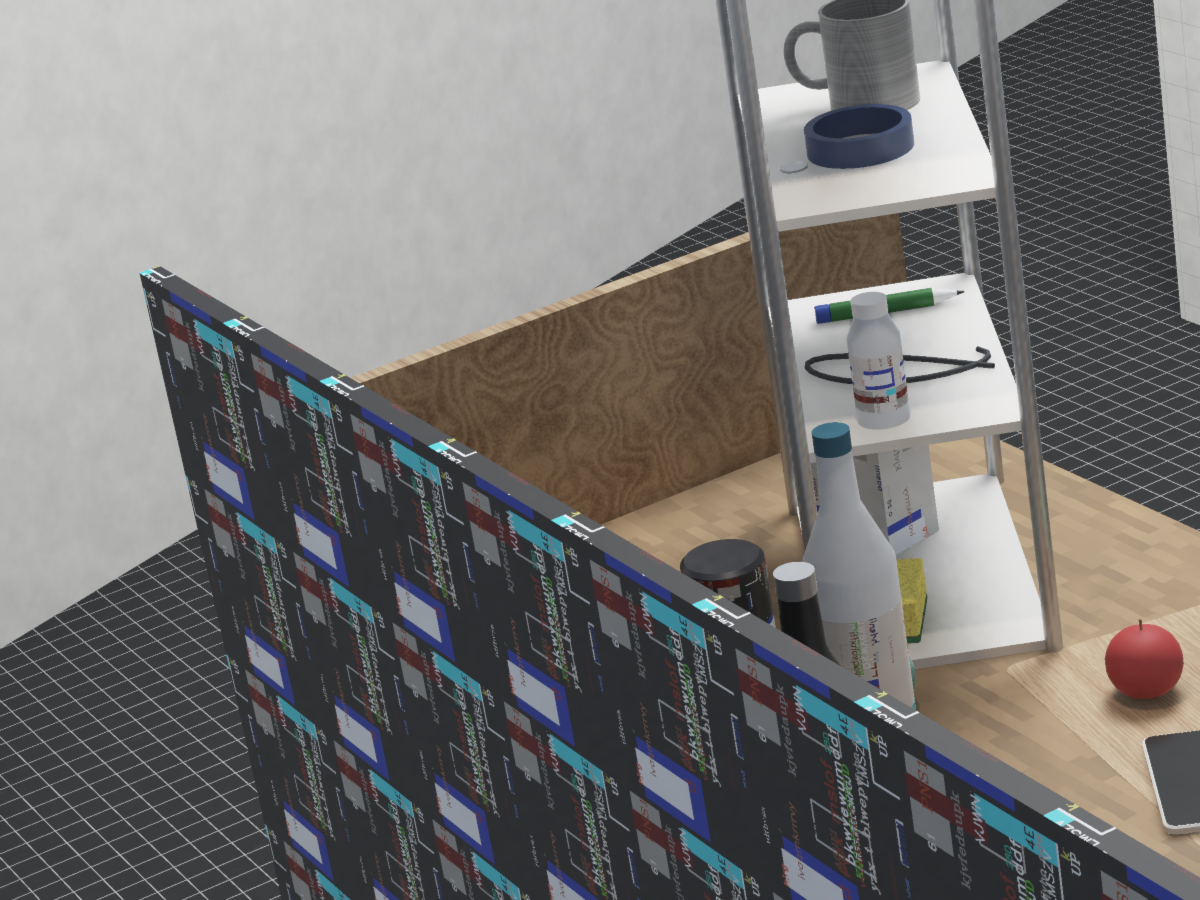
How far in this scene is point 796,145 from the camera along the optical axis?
2786 mm

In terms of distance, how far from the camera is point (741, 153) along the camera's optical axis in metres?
2.960

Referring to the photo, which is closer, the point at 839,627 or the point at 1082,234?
the point at 839,627

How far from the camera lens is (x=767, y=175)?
2604 millimetres

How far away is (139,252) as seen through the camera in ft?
16.206

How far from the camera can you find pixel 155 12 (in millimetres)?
4893

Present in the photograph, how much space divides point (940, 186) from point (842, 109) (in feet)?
0.568

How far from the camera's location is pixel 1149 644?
2.659 m

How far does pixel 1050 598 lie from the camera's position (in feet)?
9.069

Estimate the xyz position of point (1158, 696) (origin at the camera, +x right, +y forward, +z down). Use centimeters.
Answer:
(46.1, 267.7, 20.3)

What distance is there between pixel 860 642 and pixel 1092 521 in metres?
0.500

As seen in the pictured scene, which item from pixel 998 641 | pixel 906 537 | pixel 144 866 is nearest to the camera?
pixel 998 641

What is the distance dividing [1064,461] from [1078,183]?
1.181 metres

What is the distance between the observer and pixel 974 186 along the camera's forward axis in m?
2.629

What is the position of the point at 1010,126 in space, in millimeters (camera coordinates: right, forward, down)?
(791, 6251, -623)

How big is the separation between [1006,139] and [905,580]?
44.0cm

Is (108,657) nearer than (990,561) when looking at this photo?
No
